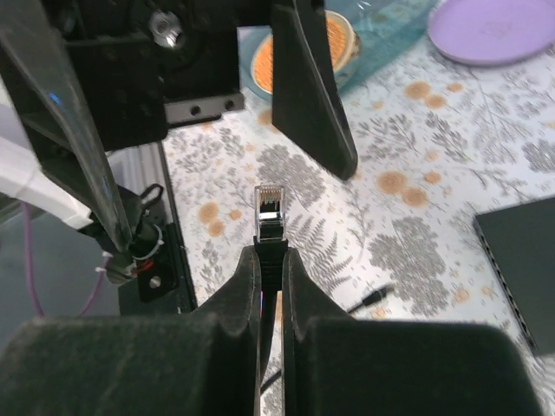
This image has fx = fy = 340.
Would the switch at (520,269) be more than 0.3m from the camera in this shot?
yes
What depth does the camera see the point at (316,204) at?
0.518m or so.
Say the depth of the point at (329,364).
The depth is 0.032m.
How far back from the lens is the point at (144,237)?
0.550m, roughly.
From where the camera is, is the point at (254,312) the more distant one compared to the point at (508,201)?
no
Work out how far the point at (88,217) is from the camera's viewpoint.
It's 0.452m away.
